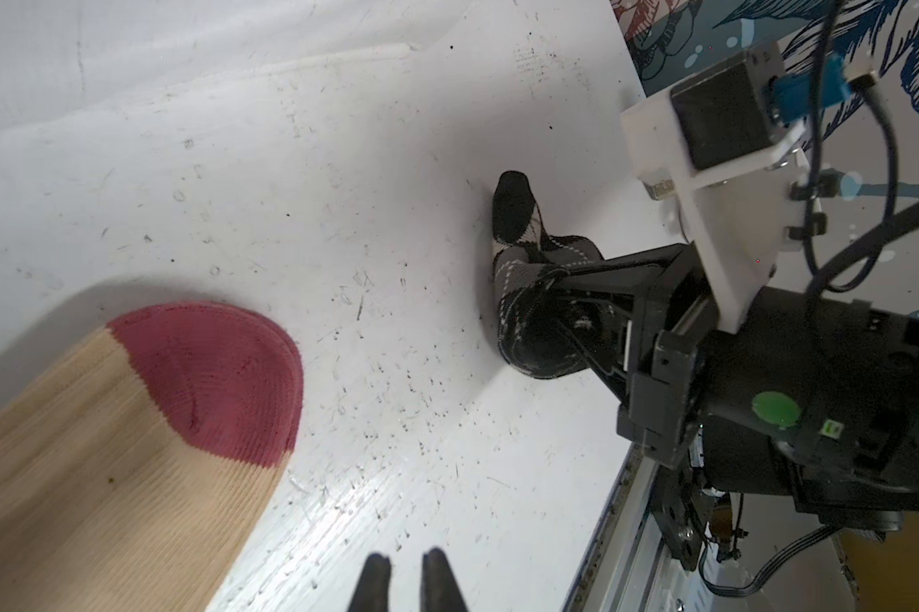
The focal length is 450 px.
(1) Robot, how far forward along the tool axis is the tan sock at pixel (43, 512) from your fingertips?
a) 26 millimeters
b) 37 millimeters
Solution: a) 26 millimeters
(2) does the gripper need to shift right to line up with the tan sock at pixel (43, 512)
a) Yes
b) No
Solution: b) No
